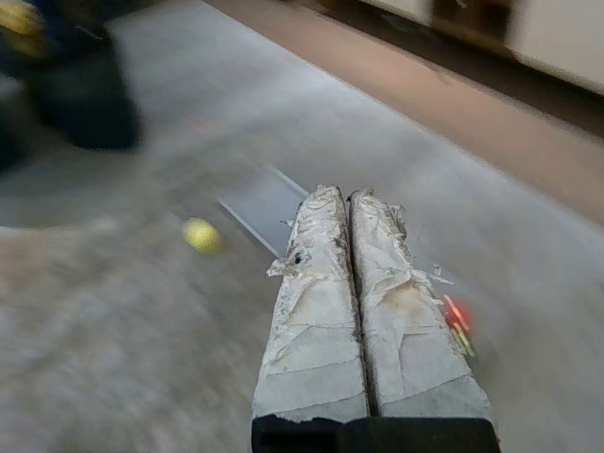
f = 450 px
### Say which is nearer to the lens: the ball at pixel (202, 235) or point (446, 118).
The ball at pixel (202, 235) is nearer the lens.

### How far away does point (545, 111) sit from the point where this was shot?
Maybe 133cm.

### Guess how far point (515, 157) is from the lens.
120cm from the camera.

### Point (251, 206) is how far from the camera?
Estimated at 113cm.

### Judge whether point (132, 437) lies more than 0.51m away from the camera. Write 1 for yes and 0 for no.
1

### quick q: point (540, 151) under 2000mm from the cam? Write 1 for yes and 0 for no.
1

